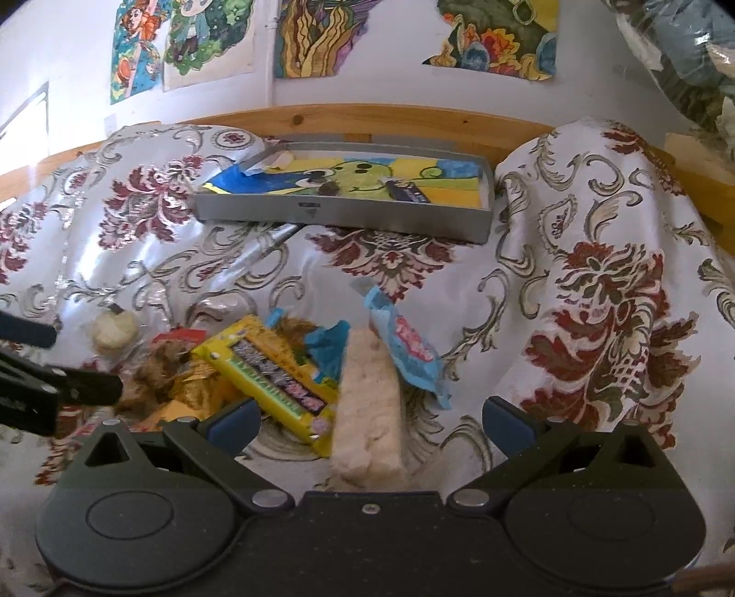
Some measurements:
Where along the depth axis is the surface at (100, 189), counting from the camera?
=> It's roughly 349 mm from the lens.
In this picture, how far from the camera is the surface at (131, 284)?
=> 306 mm or so.
Measure how far the surface at (131, 284) and the surface at (196, 187) are from each other.
=> Somewhere around 176 mm.
How far is it from the surface at (100, 189) over to the surface at (118, 269)?
=> approx 162 mm
